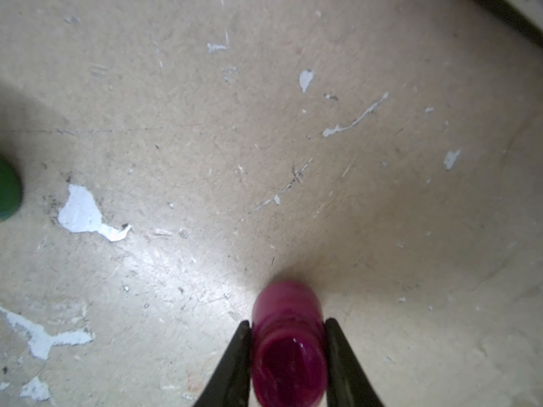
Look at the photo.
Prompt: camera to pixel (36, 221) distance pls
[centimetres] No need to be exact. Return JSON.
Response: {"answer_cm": 11}

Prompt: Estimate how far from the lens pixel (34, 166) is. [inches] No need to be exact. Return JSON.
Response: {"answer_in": 4}

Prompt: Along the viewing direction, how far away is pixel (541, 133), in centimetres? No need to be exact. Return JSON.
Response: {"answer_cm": 9}

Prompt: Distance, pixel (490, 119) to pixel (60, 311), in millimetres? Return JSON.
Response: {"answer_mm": 215}

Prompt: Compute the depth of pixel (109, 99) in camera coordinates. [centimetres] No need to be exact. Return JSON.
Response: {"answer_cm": 10}

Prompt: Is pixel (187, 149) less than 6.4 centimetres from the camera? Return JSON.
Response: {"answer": false}

